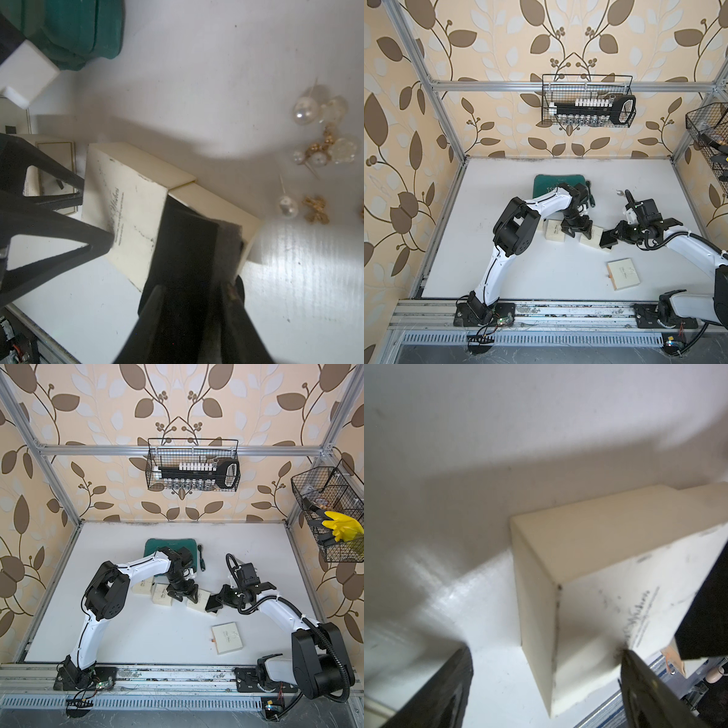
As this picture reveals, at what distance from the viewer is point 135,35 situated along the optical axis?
0.159 meters

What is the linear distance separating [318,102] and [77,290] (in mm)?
308

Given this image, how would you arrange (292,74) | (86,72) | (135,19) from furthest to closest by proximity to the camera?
(86,72) > (135,19) > (292,74)

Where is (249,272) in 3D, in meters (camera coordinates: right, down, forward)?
(0.045, 0.056, 0.141)

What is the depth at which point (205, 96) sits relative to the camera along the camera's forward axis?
13.7 cm

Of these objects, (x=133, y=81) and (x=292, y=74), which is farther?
(x=133, y=81)

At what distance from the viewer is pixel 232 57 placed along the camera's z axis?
0.124 m

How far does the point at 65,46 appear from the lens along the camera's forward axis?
145 mm

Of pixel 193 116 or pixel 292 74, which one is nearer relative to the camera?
pixel 292 74

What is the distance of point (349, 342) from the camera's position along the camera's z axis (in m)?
0.116

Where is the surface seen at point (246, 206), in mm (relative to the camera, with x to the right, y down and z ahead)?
(41, 15, 134)

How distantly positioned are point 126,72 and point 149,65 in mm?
25

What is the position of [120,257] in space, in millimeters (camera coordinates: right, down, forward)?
(-45, 52, 157)

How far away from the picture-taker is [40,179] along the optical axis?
208mm

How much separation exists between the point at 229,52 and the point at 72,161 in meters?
0.188

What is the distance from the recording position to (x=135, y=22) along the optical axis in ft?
0.516

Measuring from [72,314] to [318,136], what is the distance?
343 millimetres

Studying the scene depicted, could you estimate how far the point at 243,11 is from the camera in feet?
0.384

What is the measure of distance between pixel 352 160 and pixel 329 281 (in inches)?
2.47

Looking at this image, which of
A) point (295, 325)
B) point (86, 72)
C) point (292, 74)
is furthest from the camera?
point (86, 72)

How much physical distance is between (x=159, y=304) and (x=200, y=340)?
1.9cm

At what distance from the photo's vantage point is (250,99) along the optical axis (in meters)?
0.122
